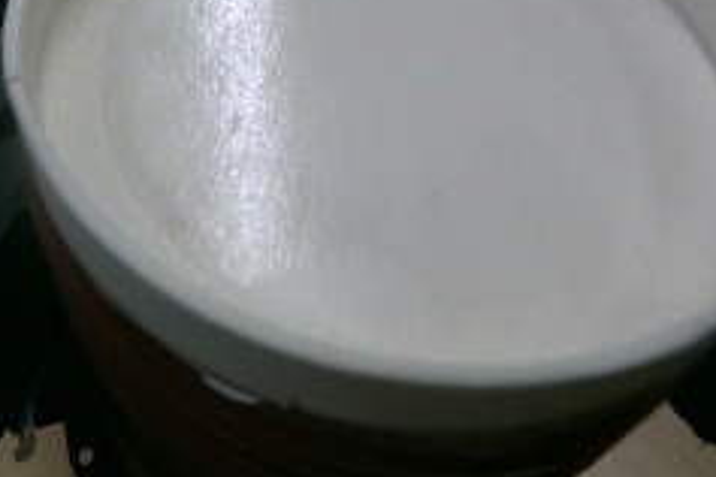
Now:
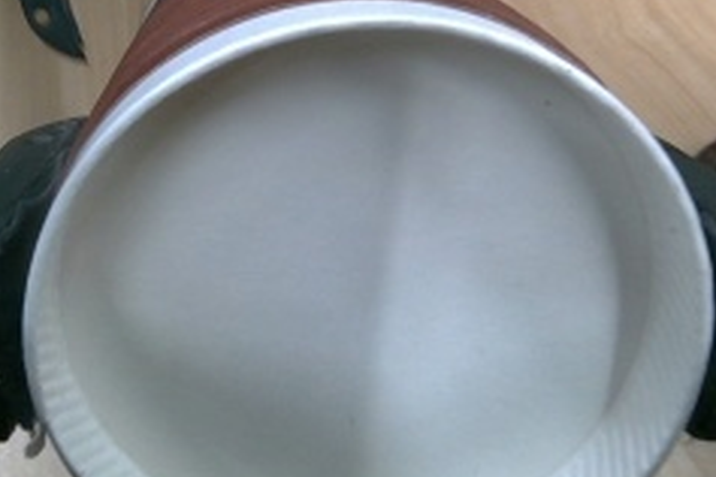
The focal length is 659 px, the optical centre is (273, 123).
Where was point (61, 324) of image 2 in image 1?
moved
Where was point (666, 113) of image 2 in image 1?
out of view
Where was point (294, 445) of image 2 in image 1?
out of view
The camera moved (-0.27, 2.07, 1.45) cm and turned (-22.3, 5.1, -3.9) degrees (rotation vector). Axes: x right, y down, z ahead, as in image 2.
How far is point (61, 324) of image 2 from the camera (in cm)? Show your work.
In image 1: it moved, so can't triangulate
Estimated depth ~ 6.9 cm
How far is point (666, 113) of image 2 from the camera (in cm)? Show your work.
In image 1: out of view, so can't triangulate
Estimated depth ~ 23.5 cm
